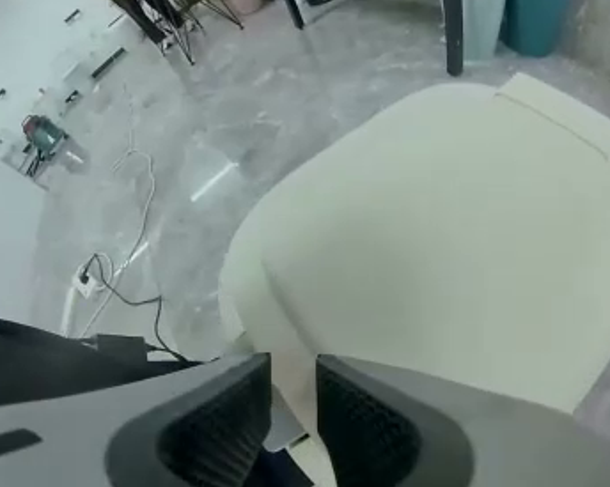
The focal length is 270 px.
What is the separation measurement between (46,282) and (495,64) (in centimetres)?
215.4

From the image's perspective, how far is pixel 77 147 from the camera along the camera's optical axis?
1.83 metres

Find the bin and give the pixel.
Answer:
[469,238]

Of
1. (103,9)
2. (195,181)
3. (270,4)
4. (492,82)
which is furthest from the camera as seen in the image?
(103,9)

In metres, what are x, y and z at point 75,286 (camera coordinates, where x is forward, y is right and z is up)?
(0.889, -0.940, -0.186)

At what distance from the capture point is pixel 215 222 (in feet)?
2.60

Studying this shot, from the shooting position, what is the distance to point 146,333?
2.290 feet

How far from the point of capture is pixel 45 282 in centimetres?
105.0

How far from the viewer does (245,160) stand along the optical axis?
0.87 metres

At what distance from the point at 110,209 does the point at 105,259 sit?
293 millimetres

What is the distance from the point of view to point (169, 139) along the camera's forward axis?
1.15 meters

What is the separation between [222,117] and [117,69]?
3386mm

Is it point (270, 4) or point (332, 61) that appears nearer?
point (332, 61)

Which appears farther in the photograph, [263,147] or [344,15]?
[344,15]

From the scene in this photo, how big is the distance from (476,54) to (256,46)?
3.820ft

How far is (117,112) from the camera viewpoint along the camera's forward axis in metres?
1.75

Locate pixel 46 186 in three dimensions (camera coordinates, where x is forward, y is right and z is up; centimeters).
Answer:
(174.2, -225.3, 47.4)

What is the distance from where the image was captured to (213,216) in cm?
80.6
